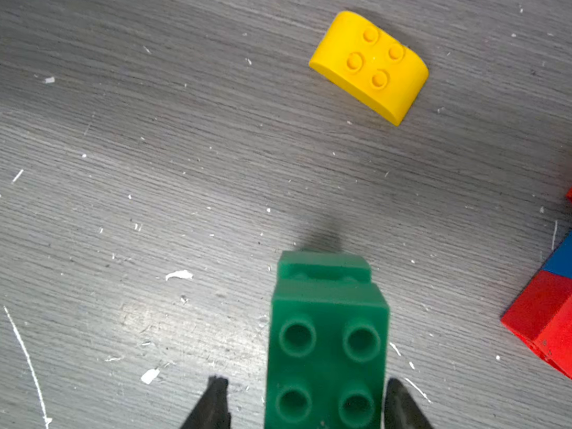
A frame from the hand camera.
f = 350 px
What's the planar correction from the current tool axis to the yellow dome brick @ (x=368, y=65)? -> Right: 3 cm, then up: 6 cm
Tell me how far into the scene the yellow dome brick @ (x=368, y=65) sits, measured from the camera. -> ~19 cm
